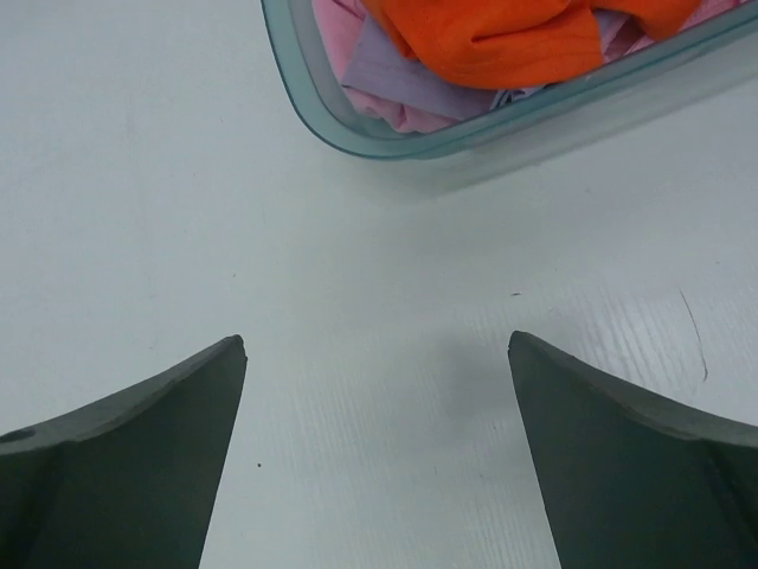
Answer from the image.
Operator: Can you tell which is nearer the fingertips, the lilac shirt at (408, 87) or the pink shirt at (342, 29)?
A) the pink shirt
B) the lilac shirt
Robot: B
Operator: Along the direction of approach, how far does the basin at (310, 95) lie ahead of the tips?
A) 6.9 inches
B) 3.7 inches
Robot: A
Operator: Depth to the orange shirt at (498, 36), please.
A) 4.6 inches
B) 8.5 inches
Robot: B
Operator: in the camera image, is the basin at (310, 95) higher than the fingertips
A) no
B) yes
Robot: B
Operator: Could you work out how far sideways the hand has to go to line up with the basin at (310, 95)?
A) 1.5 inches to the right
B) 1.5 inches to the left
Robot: B
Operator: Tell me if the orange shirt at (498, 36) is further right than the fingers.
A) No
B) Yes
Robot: B
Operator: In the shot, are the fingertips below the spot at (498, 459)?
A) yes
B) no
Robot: B
